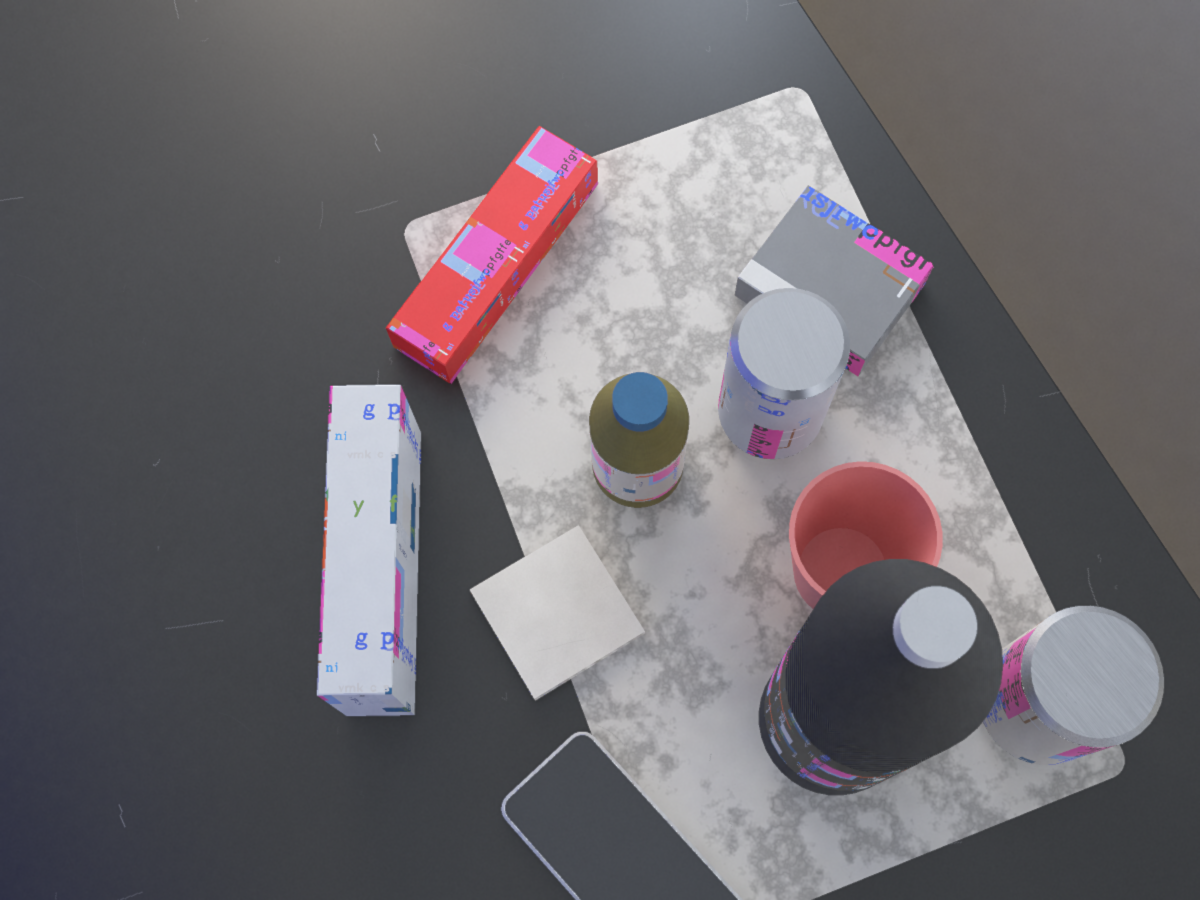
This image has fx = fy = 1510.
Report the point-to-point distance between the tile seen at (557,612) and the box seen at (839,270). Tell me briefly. Somewhere around 27.5 cm.
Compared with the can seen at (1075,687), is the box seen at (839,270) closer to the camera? no
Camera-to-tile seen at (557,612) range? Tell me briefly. Roughly 90.1 cm.
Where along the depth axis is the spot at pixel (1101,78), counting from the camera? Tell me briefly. 131.6 cm from the camera.
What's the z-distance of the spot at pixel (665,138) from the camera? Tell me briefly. Roughly 100.1 cm from the viewpoint.
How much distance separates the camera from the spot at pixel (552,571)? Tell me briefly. The spot at pixel (552,571) sits about 90.8 cm away.
